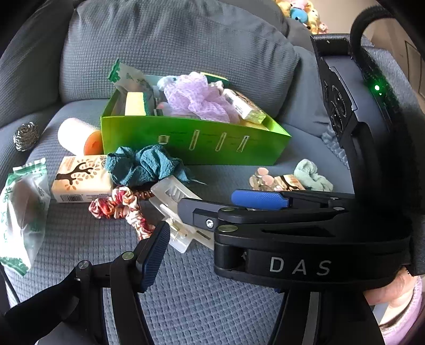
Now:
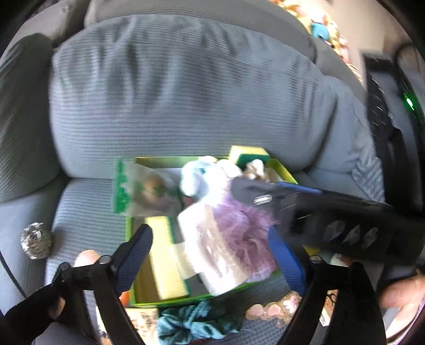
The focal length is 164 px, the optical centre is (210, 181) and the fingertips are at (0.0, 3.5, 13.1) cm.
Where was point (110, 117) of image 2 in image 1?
[114, 43]
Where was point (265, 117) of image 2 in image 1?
[228, 57]
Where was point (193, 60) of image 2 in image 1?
[178, 16]
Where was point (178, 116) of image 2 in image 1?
[161, 46]
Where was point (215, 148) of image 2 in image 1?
[186, 71]
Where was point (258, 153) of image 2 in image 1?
[220, 77]
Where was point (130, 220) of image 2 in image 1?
[117, 90]
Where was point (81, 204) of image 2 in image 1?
[72, 112]
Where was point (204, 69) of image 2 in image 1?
[185, 22]
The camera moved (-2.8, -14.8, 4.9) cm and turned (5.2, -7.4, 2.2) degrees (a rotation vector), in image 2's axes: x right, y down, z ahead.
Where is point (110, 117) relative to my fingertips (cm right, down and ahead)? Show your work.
Match in image 1: (114, 43)
Lens distortion: too large to triangulate
Depth: about 18.0 cm
Right of the camera: about -13.5 cm
Down from the camera: about -8.7 cm
Offset = (right, down, depth) - fingertips = (-13.5, -8.7, 18.0) - (0.0, 3.5, 13.1) = (-13.5, -12.2, 4.9) cm
Would closing now pinch that exact spot? no
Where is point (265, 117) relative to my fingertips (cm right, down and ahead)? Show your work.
Match in image 1: (228, 57)
Lens distortion: too large to triangulate
Depth: about 26.8 cm
Right of the camera: about 9.8 cm
Down from the camera: about -11.4 cm
Offset = (right, down, depth) - fingertips = (9.8, -11.4, 26.8) - (0.0, 3.5, 13.1) = (9.8, -14.9, 13.7) cm
Would closing now pinch that exact spot? no
